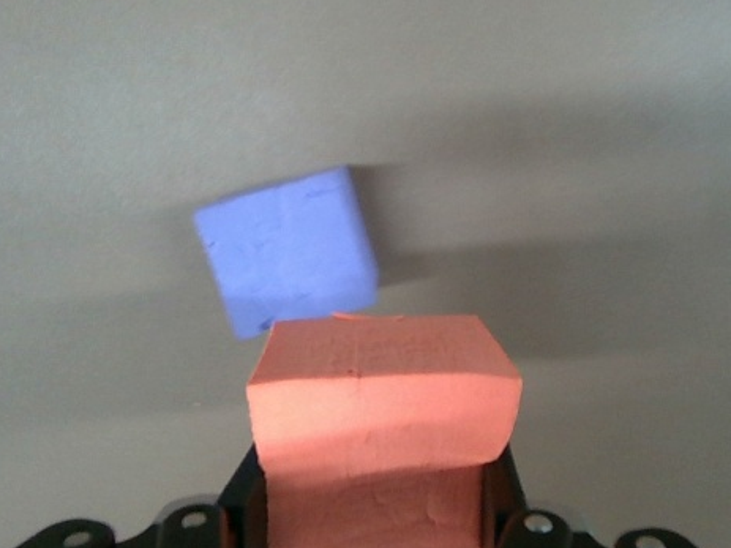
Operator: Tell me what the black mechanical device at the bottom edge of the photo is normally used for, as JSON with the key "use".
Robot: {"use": "gripping and holding objects"}
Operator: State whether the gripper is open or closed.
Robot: closed on an object
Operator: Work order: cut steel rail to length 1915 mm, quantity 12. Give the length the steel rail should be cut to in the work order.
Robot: 1915 mm
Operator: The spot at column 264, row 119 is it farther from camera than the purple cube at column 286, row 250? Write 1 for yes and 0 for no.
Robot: 1
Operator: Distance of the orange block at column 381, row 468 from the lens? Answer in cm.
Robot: ~14.1 centimetres.
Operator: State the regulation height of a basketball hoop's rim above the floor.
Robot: 10 feet (3.05 m)
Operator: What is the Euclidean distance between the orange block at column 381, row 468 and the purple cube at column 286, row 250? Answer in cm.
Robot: ~13.4 centimetres.
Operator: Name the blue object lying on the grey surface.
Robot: a blue cube
